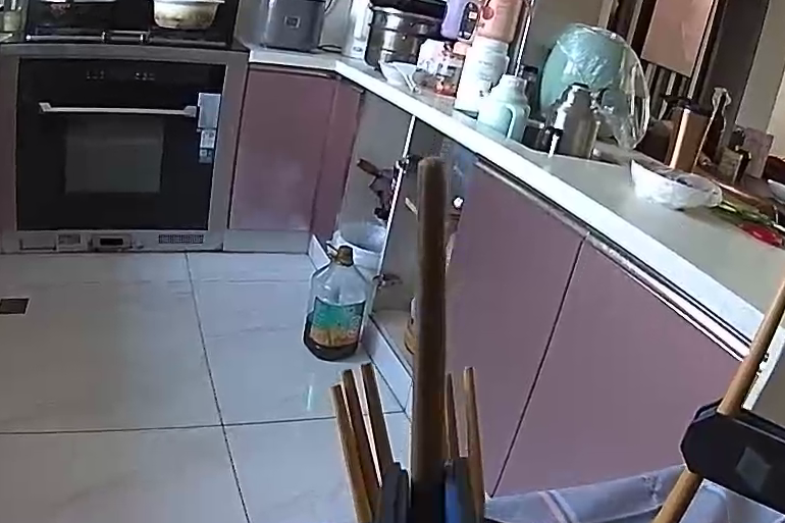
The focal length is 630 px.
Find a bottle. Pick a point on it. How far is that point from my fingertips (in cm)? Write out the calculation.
Where the fingertips would meet: pixel (420, 482), depth: about 13.1 cm
Bottle: pixel (339, 297), depth: about 181.5 cm
Ahead = object depth - fingertip depth = 181.5 - 13.1 = 168.4 cm
Right of the fingertips: about -23.7 cm
Down from the fingertips: about -9.8 cm
Total distance = sqrt(ahead^2 + right^2 + down^2) = sqrt(168.4^2 + (-23.7)^2 + (-9.8)^2) = 170.3 cm
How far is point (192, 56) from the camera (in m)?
1.924
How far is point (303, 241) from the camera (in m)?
2.464
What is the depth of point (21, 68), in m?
1.678
